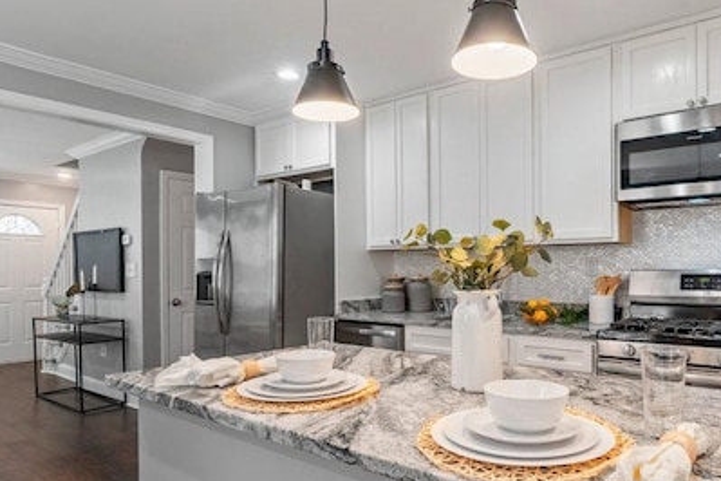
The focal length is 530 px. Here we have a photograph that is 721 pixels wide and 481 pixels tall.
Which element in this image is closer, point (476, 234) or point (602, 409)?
point (602, 409)

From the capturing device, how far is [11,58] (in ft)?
11.7

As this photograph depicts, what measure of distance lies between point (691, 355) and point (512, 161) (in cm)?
159

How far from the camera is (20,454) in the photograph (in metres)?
3.96

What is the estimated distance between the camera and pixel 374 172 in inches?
162

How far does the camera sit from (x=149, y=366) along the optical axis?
17.1ft

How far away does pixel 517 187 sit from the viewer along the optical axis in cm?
325

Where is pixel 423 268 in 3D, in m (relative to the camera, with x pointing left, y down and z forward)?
(-0.52, 0.23, 4.19)

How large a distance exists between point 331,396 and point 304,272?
2.62 m

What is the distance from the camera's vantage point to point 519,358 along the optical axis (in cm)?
287

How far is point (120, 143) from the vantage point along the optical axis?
18.8 ft

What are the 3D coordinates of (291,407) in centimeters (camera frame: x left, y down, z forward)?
(15, 39, 127)

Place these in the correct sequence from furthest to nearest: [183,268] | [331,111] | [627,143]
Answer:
[183,268] > [627,143] > [331,111]

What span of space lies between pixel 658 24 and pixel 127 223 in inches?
194

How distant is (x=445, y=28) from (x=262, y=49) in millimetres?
1111

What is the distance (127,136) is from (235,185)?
4.95 feet

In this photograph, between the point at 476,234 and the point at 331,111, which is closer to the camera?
the point at 331,111

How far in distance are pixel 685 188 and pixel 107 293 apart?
5.44m

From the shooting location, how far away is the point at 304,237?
3951 mm

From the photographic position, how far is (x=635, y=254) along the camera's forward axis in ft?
9.84

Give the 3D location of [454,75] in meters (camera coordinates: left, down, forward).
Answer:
(-0.64, -1.10, 3.56)

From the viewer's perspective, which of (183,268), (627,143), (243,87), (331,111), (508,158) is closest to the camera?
(331,111)

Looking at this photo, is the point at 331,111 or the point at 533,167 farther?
the point at 533,167
